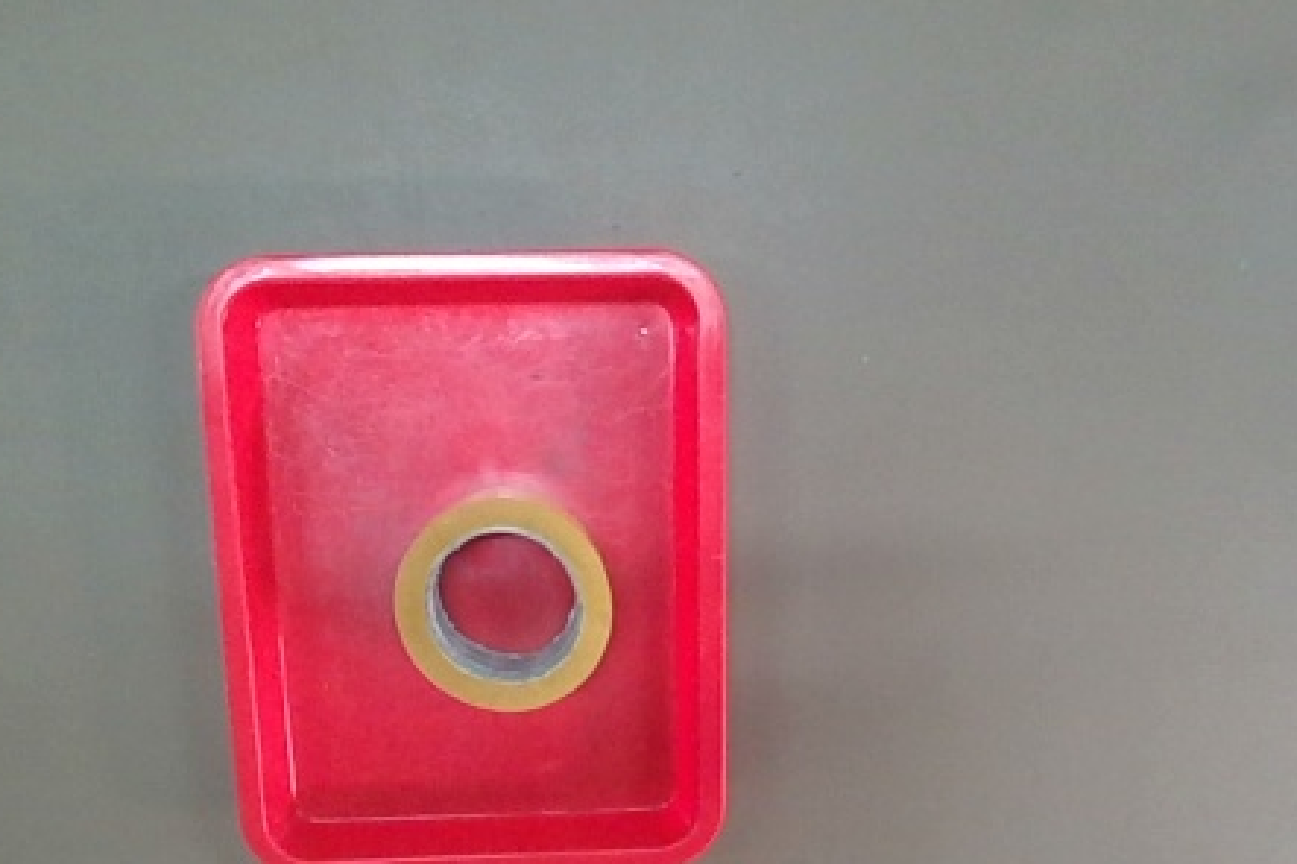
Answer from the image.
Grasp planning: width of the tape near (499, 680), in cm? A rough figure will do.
Just about 11 cm.
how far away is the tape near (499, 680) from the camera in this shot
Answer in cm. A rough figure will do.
Depth: 60 cm.
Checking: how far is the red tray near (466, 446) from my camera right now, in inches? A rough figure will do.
24 in, roughly.
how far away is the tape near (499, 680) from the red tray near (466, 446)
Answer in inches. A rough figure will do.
It comes to 5 in.
